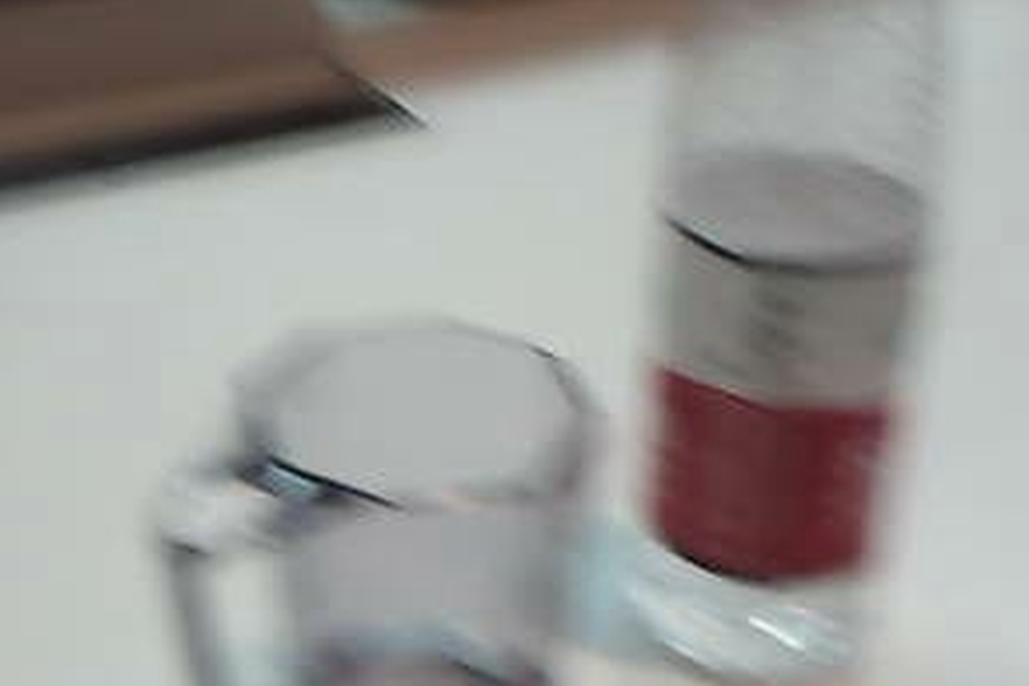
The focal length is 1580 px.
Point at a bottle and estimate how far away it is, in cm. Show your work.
Location: (799, 131)
Endpoints: (660, 191), (921, 217)
Size in pixels = √((921 − 660)² + (217 − 191)²) = 262 px
Real size ≈ 6.2 cm
Depth = focal length × real size / size in pixels = 1580 × 6.2 / 262 = 37.4 cm
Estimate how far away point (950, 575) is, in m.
0.480
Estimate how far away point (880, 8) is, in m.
0.356
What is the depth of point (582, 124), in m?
0.782
